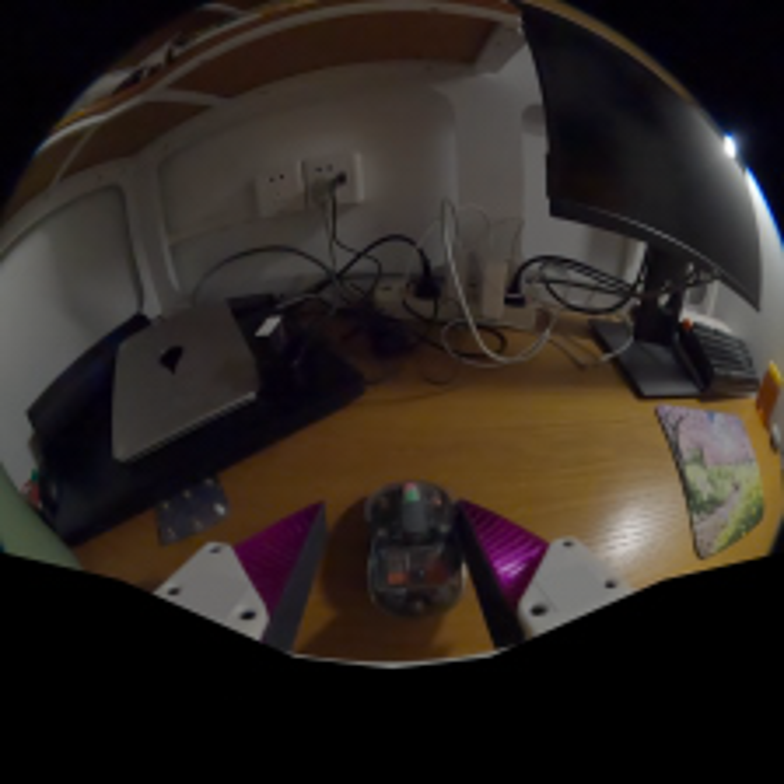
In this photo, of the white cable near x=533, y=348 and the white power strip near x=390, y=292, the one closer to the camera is the white cable.
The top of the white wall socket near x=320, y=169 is 251 mm above the work surface.
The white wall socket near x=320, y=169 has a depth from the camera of 365 mm.
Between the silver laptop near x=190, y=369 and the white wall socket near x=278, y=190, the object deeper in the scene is the white wall socket.
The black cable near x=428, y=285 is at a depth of 413 mm.
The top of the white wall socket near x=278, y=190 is 246 mm above the work surface.
